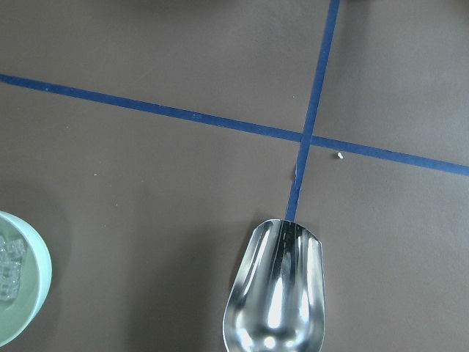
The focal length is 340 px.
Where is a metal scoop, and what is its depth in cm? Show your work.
Position in the image: (274, 312)
Opposite edges: (233, 285), (322, 285)
Apparent size = 322 - 233 = 89 px
Real size ≈ 9.0 cm
Distance = focal length · real size / apparent size = 340 · 9.0 / 89 = 34.4 cm
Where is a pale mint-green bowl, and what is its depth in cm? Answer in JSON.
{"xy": [18, 312], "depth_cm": 34.6}
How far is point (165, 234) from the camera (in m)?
0.362
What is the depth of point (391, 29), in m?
0.358
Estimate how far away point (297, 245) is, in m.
0.343
